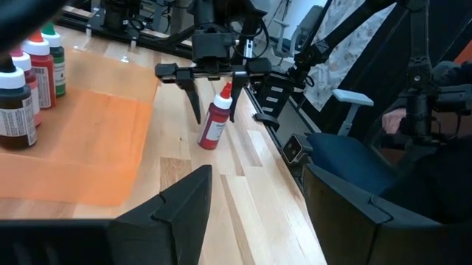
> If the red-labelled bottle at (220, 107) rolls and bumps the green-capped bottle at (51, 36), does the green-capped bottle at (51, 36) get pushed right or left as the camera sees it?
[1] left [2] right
1
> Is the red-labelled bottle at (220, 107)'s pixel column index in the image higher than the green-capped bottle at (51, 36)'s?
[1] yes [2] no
1
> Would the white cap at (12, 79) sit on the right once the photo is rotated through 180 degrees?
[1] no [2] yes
2
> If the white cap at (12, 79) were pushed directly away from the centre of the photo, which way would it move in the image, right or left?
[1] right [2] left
2
